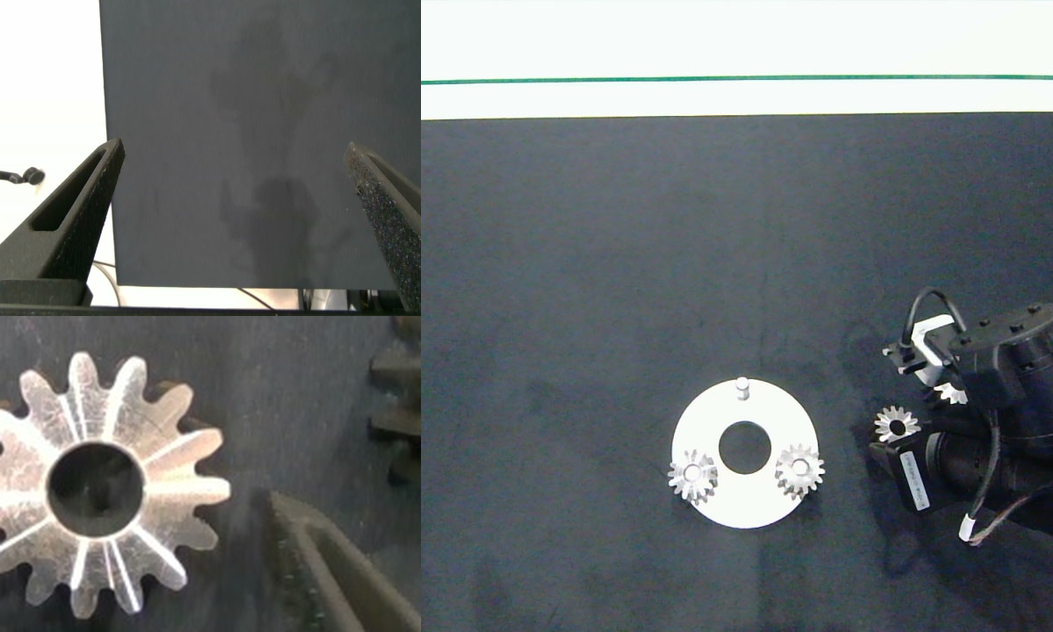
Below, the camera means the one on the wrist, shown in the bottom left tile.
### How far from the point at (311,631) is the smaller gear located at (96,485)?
approx. 4.6 centimetres

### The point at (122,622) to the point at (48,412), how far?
approx. 5.1 centimetres

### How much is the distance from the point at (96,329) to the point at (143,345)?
approx. 0.9 centimetres

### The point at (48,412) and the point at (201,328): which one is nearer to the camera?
the point at (48,412)

